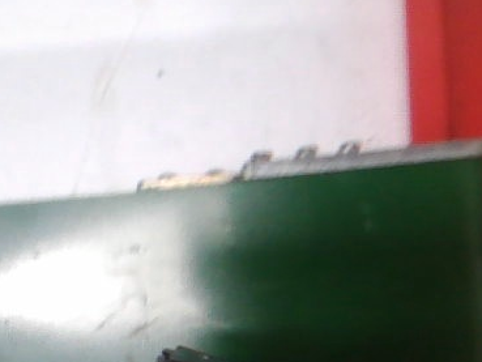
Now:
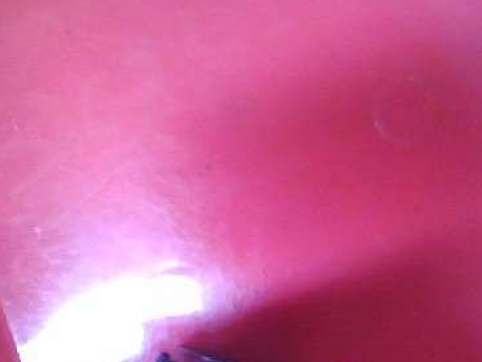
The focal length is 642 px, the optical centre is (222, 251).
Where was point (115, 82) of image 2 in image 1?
out of view
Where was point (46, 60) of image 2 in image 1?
out of view
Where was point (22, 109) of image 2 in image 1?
out of view
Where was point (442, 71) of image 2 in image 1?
out of view
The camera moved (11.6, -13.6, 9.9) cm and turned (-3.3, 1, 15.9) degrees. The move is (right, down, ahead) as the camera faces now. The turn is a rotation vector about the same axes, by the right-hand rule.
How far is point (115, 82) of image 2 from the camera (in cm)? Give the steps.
Match in image 1: out of view, so can't triangulate
Depth ≈ 16.6 cm
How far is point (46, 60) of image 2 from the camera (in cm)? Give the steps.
Match in image 1: out of view, so can't triangulate
Depth ≈ 16.6 cm
